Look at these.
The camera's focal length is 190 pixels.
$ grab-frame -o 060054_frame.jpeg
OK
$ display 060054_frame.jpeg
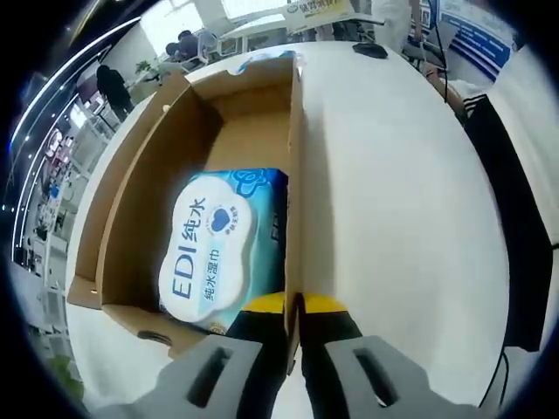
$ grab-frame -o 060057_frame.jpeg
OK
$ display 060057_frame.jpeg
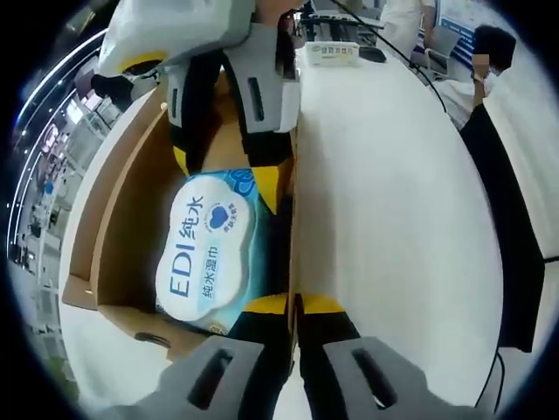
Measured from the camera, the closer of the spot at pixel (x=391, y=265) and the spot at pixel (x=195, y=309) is the spot at pixel (x=195, y=309).
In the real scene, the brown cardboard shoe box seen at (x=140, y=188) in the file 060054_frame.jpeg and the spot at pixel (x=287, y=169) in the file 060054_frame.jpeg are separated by 0.16 m, point to point.
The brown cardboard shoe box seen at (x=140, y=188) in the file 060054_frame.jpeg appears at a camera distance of 0.13 m.
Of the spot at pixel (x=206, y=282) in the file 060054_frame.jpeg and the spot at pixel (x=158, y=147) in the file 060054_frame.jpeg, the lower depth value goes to the spot at pixel (x=206, y=282) in the file 060054_frame.jpeg.
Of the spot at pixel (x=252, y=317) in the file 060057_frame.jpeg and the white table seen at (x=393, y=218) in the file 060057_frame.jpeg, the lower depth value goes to the spot at pixel (x=252, y=317) in the file 060057_frame.jpeg.
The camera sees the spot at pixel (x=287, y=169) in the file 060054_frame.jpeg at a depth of 0.20 m.
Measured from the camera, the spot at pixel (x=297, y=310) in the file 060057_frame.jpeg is 0.09 m away.
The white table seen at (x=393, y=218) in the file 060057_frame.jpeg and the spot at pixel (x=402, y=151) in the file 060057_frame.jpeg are 0.10 m apart.
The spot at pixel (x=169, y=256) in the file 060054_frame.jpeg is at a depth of 0.11 m.
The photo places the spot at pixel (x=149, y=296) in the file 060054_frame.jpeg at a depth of 0.13 m.
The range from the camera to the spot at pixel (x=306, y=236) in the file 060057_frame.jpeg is 0.17 m.
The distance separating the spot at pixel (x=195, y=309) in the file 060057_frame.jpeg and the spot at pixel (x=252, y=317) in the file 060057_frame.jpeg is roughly 0.05 m.
